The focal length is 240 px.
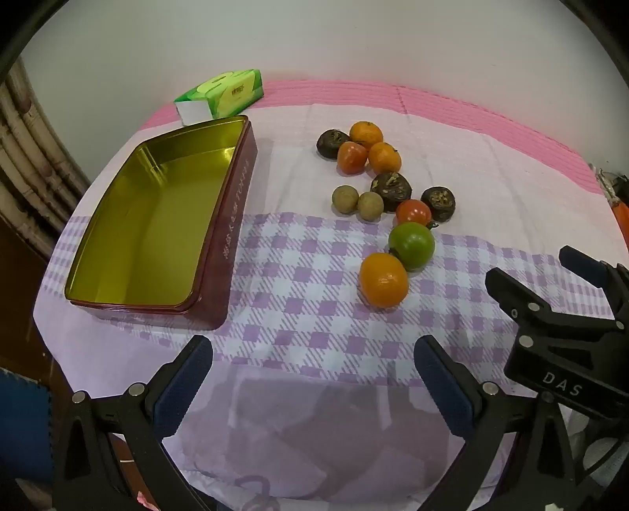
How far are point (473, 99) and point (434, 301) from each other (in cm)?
50.1

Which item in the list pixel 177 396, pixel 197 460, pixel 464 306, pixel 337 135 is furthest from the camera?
pixel 337 135

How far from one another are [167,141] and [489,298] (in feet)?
1.347

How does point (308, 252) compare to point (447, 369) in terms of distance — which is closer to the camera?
point (447, 369)

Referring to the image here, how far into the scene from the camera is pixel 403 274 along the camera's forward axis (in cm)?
15.9

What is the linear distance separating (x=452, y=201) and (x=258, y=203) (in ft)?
0.625

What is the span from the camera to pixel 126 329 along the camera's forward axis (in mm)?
173

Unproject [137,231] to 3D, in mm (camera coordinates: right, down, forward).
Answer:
(-202, -41, 224)

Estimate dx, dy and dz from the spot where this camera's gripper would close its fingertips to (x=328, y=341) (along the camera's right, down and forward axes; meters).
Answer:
(0.011, 0.017, 0.032)

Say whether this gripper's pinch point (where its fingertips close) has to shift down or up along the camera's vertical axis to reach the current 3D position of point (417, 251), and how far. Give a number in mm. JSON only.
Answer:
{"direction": "up", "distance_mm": 46}

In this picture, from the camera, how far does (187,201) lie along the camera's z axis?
0.239 metres

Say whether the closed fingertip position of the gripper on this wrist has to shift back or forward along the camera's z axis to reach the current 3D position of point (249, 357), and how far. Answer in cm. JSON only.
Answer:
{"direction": "forward", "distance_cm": 3.0}

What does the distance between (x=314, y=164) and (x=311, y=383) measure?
0.719 ft

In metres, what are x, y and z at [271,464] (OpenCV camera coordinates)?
(-0.028, 0.134, 0.122)

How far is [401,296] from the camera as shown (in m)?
0.158

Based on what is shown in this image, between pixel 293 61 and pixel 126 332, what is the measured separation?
54.2 centimetres

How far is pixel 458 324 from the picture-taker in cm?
16.2

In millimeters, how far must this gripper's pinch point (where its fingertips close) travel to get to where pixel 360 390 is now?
60

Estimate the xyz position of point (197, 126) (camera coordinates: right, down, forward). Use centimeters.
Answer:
(-14.5, -17.6, 24.2)

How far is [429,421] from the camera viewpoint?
0.426ft

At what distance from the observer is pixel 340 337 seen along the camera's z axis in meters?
0.163

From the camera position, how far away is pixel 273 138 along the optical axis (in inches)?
11.28

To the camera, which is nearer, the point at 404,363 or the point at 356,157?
the point at 404,363

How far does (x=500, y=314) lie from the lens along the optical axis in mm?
163

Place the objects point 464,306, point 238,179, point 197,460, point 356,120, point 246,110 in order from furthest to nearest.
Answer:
1. point 246,110
2. point 356,120
3. point 238,179
4. point 464,306
5. point 197,460

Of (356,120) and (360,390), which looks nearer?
(360,390)

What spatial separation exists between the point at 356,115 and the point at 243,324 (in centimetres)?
32.5
